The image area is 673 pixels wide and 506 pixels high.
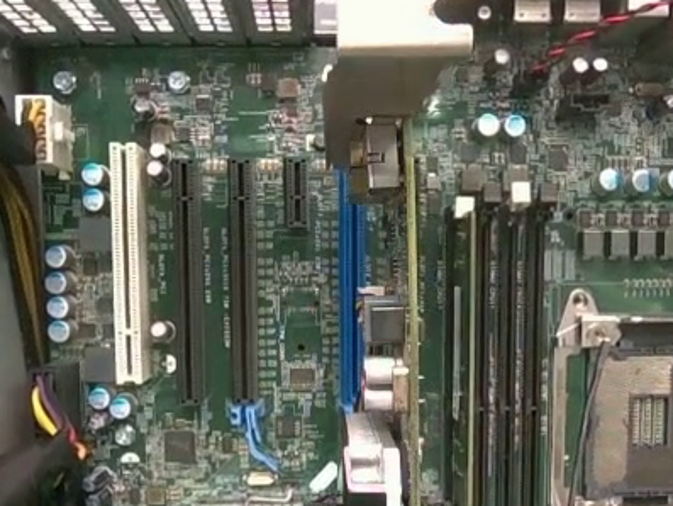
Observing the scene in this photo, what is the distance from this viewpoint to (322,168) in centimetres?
25.4

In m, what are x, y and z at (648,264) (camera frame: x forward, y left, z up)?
(0.257, -0.120, -0.004)

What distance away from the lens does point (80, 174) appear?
25.2cm

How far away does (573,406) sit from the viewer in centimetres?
25.3

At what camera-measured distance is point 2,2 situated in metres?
0.21

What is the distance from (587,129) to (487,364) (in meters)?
0.10

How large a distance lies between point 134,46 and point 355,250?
0.364 ft

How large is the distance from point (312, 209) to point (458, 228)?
5.4cm

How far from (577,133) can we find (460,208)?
0.198ft

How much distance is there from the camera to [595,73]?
249mm

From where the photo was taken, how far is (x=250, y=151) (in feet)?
0.83

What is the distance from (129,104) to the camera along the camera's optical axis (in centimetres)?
25.3

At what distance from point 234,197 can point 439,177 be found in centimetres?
7.7

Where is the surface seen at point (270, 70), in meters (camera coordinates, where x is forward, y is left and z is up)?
(0.255, 0.024, 0.067)

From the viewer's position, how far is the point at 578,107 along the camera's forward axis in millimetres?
248

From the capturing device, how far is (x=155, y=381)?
0.820 ft

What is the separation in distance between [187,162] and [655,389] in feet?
0.65

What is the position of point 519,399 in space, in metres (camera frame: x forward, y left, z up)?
(0.253, -0.071, -0.057)
